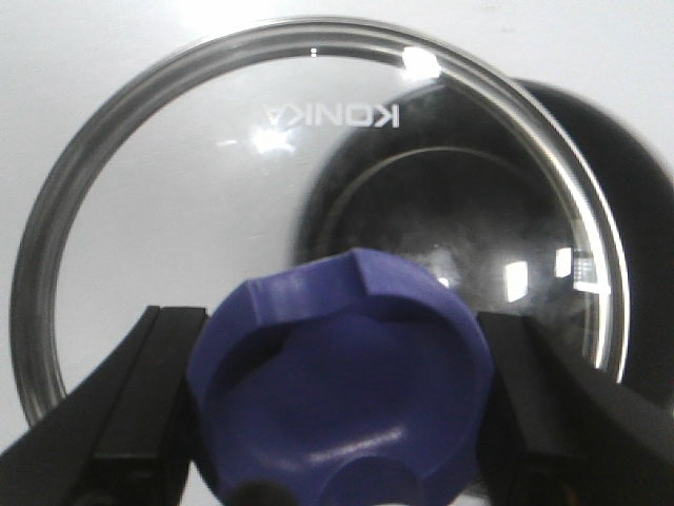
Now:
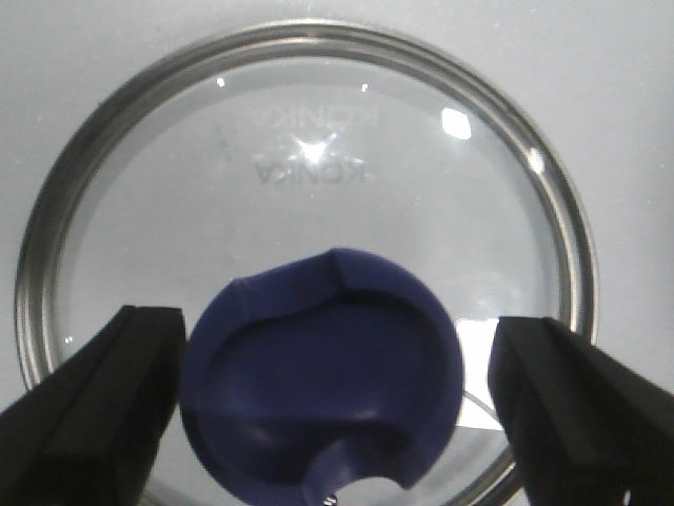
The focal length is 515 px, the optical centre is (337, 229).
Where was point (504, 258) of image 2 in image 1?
hidden
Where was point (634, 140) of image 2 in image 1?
[204, 248]
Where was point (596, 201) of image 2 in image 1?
[194, 287]
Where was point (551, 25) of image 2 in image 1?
[136, 202]
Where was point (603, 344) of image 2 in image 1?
hidden
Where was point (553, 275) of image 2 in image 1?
hidden
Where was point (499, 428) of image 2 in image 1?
hidden
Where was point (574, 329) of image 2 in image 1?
hidden
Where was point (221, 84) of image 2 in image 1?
out of view
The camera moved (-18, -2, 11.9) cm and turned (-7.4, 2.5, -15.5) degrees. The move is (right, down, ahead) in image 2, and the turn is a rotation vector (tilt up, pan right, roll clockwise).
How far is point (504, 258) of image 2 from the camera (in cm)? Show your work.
Match in image 1: hidden, so can't triangulate
Depth by eye ≈ 17.1 cm
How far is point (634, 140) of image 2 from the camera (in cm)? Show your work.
Match in image 1: (204, 248)
Lens distortion: small
With the camera's turn undone = (204, 248) rotated by (7.4, -2.5, 15.5) degrees = (188, 142)
Parallax in x = 188 − 634 = -446 px
Pixels from centre = 188 − 337 = -149 px
Depth = (focal length × move right − pixels from centre × move ahead) / parallax = (515 × (-18) − (-149) × 11.9) / (-446) = (-9270 − (-1773.1)) / (-446) = -7496.9 / (-446) = 16.8 cm
